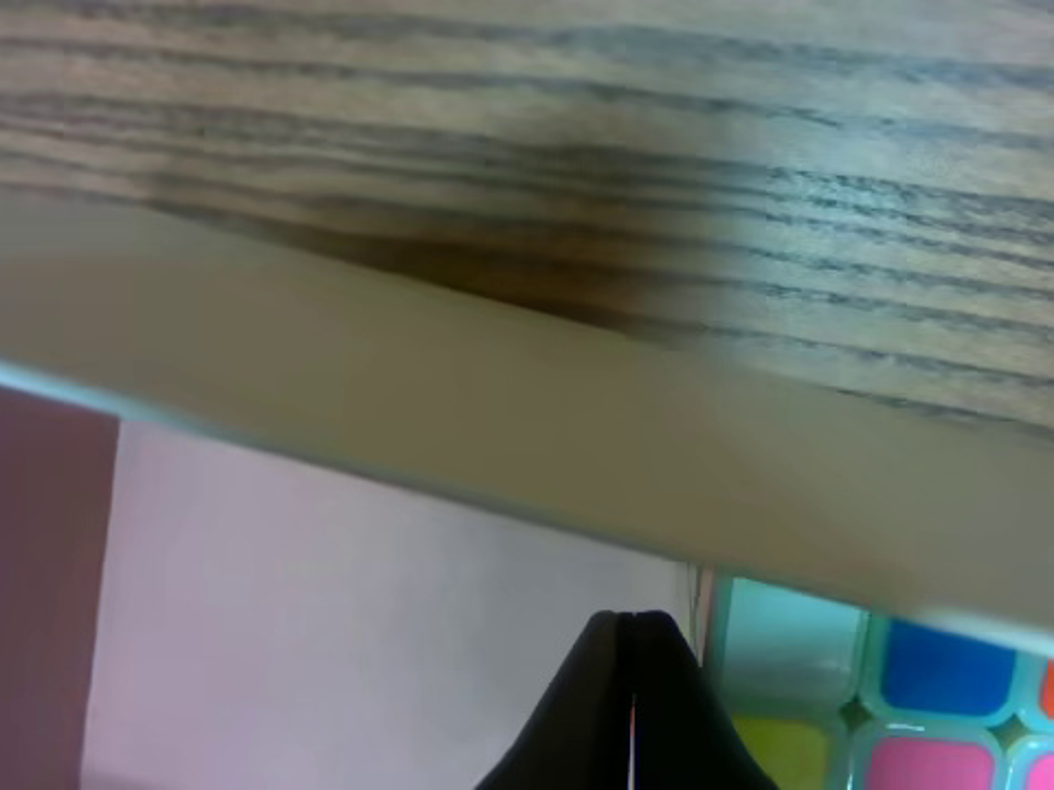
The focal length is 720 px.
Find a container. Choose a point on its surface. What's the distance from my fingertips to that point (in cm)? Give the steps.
Where the fingertips would meet: at (618, 653), depth ~ 9.5 cm
Container: at (940, 676), depth ~ 10.8 cm
Forward = object depth - fingertip depth = 10.8 - 9.5 = 1.3 cm
Right of the fingertips ~ 4.9 cm
Down from the fingertips ~ 0.9 cm
Total distance = sqrt(forward**2 + right**2 + down**2) = sqrt(1.3**2 + 4.9**2 + 0.9**2) = 5.1 cm
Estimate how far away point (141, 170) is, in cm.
13.9
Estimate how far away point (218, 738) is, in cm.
16.1
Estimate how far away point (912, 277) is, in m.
0.13
